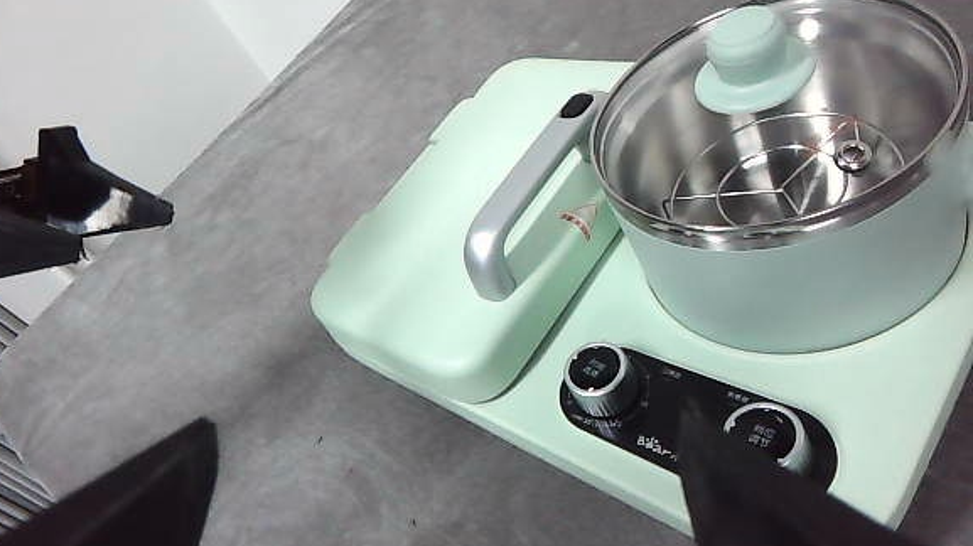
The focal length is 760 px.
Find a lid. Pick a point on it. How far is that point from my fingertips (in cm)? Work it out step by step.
Where the fingertips would meet: at (453, 441), depth: about 12.3 cm
Lid: at (791, 113), depth: about 32.9 cm
Forward = object depth - fingertip depth = 32.9 - 12.3 = 20.6 cm
Right of the fingertips: about 14.8 cm
Down from the fingertips: about -9.2 cm
Total distance = sqrt(forward^2 + right^2 + down^2) = sqrt(20.6^2 + 14.8^2 + (-9.2)^2) = 27.0 cm
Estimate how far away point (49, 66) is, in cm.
133.2
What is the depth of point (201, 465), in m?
0.115
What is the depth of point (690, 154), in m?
0.360
